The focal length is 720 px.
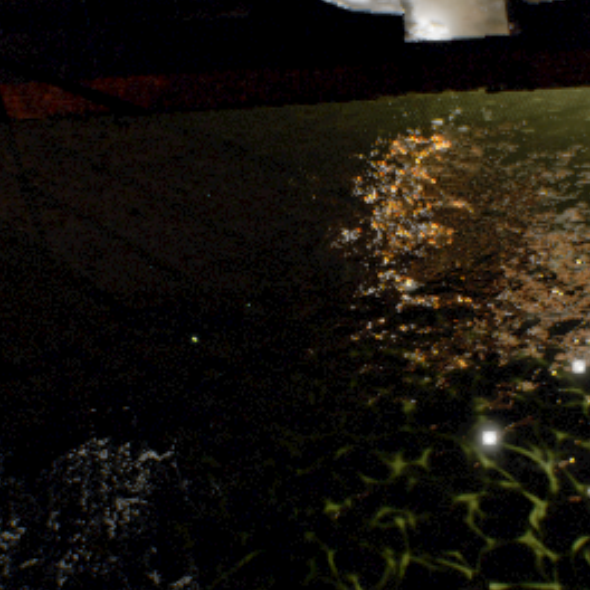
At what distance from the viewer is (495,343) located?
1096 centimetres

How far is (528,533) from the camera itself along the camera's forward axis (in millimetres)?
8493

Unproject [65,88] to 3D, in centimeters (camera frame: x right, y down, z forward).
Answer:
(-326, -296, 1052)

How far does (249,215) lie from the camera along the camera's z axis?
11.4 meters

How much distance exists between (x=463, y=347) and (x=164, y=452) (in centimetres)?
475

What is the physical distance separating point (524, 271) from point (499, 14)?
3.96m

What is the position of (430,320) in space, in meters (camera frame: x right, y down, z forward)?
(2.20, 0.43, 11.41)

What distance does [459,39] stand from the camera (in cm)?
991

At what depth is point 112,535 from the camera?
9.16m

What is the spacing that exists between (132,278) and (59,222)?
1.45 meters

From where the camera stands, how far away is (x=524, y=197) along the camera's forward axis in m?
10.9

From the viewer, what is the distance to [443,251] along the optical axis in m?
11.7

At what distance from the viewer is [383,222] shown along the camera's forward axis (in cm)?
1127

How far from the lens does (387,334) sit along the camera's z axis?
11351mm

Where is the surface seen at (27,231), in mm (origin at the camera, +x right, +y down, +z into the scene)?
(-4265, -1010, 11763)
